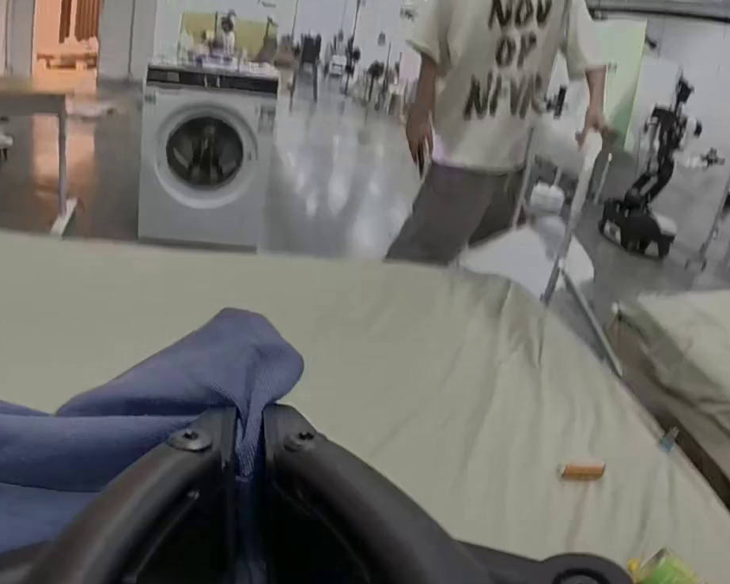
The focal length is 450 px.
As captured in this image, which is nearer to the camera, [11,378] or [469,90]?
[11,378]

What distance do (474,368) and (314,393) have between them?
283 millimetres

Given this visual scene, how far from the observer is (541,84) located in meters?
1.207

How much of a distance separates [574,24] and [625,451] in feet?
3.813

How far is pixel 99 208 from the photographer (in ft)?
7.147

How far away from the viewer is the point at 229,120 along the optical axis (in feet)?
5.841

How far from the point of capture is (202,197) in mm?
1941

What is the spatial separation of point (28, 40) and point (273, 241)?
6.011 metres

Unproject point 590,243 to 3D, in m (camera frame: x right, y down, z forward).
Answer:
(1.947, -0.338, 3.602)

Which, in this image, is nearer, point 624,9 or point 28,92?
point 28,92

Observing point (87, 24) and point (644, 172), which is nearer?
point (644, 172)

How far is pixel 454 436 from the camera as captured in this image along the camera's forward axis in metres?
0.595

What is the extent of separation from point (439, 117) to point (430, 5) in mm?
335

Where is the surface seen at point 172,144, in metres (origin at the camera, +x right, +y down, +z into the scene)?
(-0.852, -0.655, 1.794)

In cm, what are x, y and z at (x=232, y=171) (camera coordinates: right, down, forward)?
(-60.7, -55.6, 196.9)

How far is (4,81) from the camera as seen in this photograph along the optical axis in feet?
4.656

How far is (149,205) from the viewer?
186.9 cm

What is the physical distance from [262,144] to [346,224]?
41.54 inches

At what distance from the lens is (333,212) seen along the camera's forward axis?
298.9 centimetres

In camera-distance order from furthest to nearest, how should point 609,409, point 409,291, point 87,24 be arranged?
point 87,24, point 409,291, point 609,409

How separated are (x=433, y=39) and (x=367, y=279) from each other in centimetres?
74.5

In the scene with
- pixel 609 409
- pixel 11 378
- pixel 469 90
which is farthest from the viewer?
pixel 469 90

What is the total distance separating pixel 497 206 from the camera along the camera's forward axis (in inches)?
56.74
